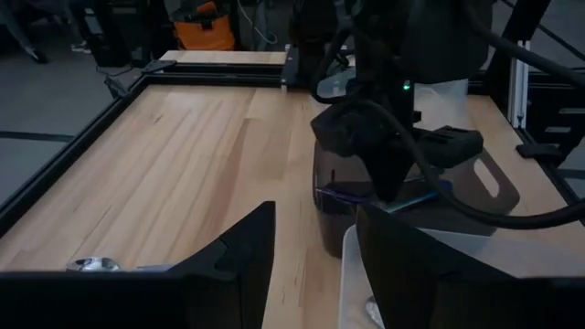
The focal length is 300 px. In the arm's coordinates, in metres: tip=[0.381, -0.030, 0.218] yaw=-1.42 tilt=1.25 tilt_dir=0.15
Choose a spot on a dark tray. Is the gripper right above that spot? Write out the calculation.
Dark tray: at (475, 197)
Going straight down, the gripper lands: below the image
Gap right in the image ≈ 0.202 m
Gap up in the image ≈ 0.175 m
Image right, in the arm's axes = (cos(yaw), sin(yaw)) = (cos(-1.42), sin(-1.42)) = (0.150, -0.989)
Image up, in the arm's axes = (-sin(yaw), cos(yaw)) = (0.989, 0.150)
Move = gap right × image right + gap up × image up = 0.202 × (0.150, -0.989) + 0.175 × (0.989, 0.150) = (0.203, -0.174) m
Target = tip + move = (0.381, -0.030) + (0.203, -0.174) = (0.584, -0.204) m
Distance to move = √(0.203² + (-0.174)²) = 0.267 m
Lined up (within 0.02 m)? 0.267 ≥ 0.02, so no
